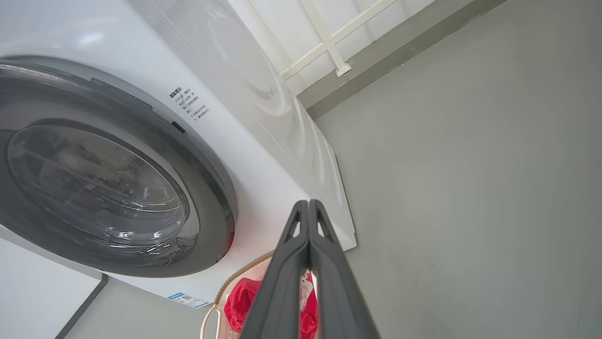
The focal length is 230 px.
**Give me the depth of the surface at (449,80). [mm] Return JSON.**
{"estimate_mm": 754}

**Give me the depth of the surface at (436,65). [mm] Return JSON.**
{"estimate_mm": 859}

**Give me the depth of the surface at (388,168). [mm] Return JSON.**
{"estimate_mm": 666}

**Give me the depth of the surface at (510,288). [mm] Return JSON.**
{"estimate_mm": 341}

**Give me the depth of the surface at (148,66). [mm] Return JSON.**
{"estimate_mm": 283}

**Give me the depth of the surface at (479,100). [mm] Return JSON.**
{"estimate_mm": 619}

